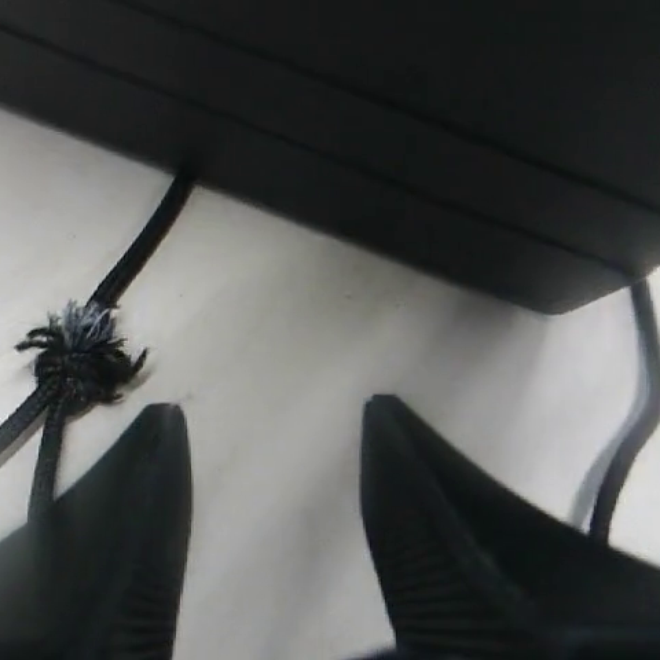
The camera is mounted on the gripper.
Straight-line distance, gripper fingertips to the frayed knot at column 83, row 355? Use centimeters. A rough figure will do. 13 centimeters, roughly.
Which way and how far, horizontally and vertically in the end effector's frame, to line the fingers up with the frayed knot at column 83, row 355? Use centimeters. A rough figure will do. You'd move 7 centimeters to the left and 3 centimeters down.
